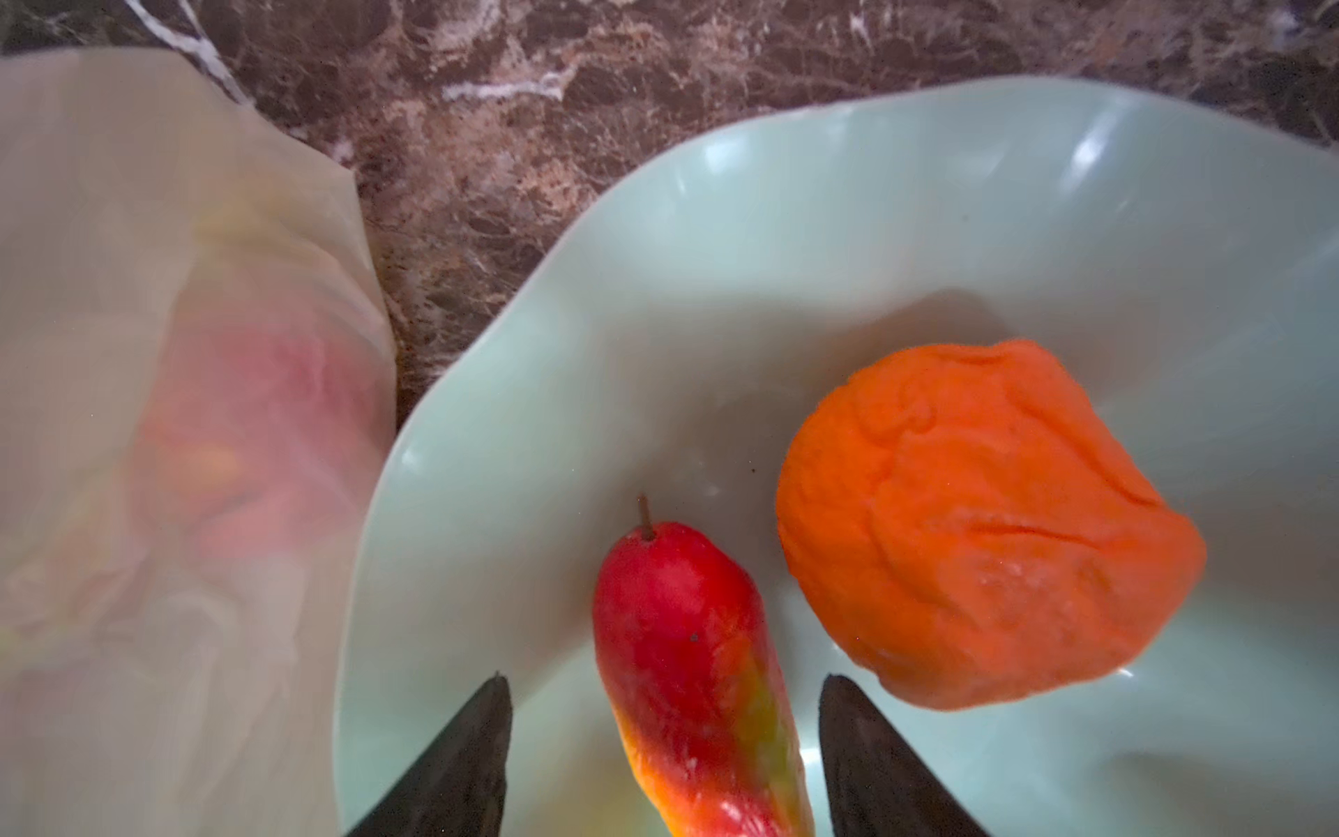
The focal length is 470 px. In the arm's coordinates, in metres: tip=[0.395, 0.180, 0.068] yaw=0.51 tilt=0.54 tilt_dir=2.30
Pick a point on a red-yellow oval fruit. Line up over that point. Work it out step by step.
Red-yellow oval fruit: at (687, 653)
Going straight down, the gripper lands at: (668, 689)
Error right in the image ≈ 0.005 m
Error up in the image ≈ 0.006 m
Image right, in the arm's axes = (cos(yaw), sin(yaw)) = (cos(0.51), sin(0.51)) = (0.873, 0.488)
Image up, in the arm's axes = (-sin(yaw), cos(yaw)) = (-0.488, 0.873)
Move = error right × image right + error up × image up = 0.005 × (0.873, 0.488) + 0.006 × (-0.488, 0.873) = (0.001, 0.008) m
Goal = tip + move = (0.395, 0.180) + (0.001, 0.008) = (0.396, 0.188) m
Length of the move = √(0.001² + 0.008²) = 0.008 m
Lined up to begin with (within 0.02 m)? 0.008 < 0.02, so yes
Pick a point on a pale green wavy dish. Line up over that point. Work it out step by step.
Pale green wavy dish: at (652, 290)
Going straight down, the gripper lands at: (668, 689)
Error right in the image ≈ -0.002 m
Error up in the image ≈ 0.078 m
Image right, in the arm's axes = (cos(yaw), sin(yaw)) = (cos(0.51), sin(0.51)) = (0.873, 0.488)
Image up, in the arm's axes = (-sin(yaw), cos(yaw)) = (-0.488, 0.873)
Move = error right × image right + error up × image up = -0.002 × (0.873, 0.488) + 0.078 × (-0.488, 0.873) = (-0.040, 0.067) m
Goal = tip + move = (0.395, 0.180) + (-0.040, 0.067) = (0.355, 0.247) m
Length of the move = √((-0.040)² + 0.067²) = 0.078 m
Lined up to begin with (within 0.02 m)? 0.078 ≥ 0.02, so no
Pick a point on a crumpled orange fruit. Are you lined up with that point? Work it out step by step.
Crumpled orange fruit: at (986, 528)
Going straight down, the gripper lands at: (668, 689)
Error right in the image ≈ 0.055 m
Error up in the image ≈ 0.035 m
Image right, in the arm's axes = (cos(yaw), sin(yaw)) = (cos(0.51), sin(0.51)) = (0.873, 0.488)
Image up, in the arm's axes = (-sin(yaw), cos(yaw)) = (-0.488, 0.873)
Move = error right × image right + error up × image up = 0.055 × (0.873, 0.488) + 0.035 × (-0.488, 0.873) = (0.031, 0.057) m
Goal = tip + move = (0.395, 0.180) + (0.031, 0.057) = (0.426, 0.237) m
Length of the move = √(0.031² + 0.057²) = 0.065 m
Lined up (within 0.02 m)? 0.065 ≥ 0.02, so no
